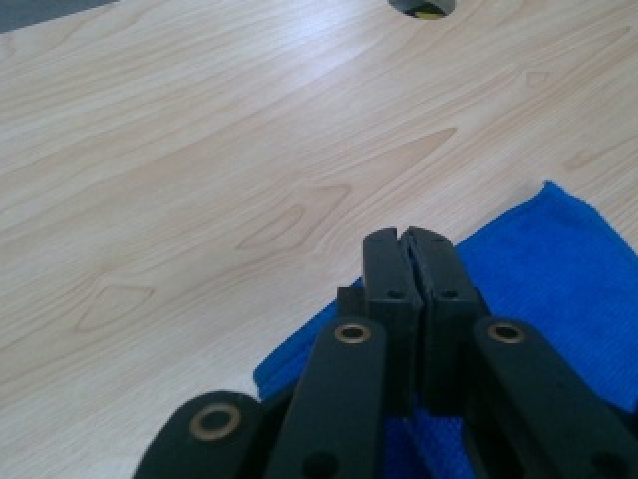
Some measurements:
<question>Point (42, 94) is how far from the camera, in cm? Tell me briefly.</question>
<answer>Point (42, 94) sits about 23.5 cm away.</answer>
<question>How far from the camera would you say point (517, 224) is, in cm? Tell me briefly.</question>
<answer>About 20.2 cm from the camera.</answer>
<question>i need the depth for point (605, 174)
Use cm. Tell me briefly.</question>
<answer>22.1 cm.</answer>
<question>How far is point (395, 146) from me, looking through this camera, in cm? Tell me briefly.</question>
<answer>Close to 22.6 cm.</answer>
